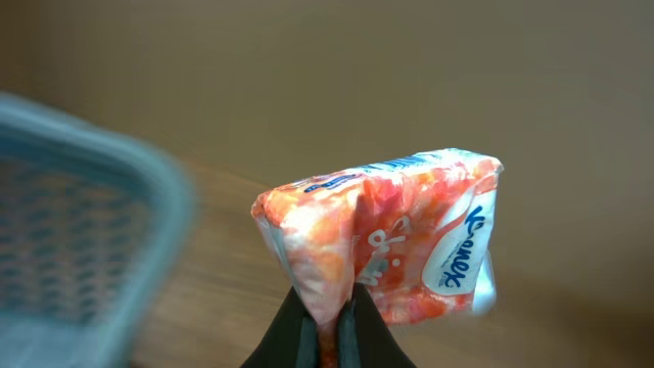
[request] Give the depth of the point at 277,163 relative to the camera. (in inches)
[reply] About 26.1 inches.
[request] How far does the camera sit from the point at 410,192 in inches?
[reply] About 3.7 inches.
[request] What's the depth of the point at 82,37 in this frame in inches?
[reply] About 22.0 inches.
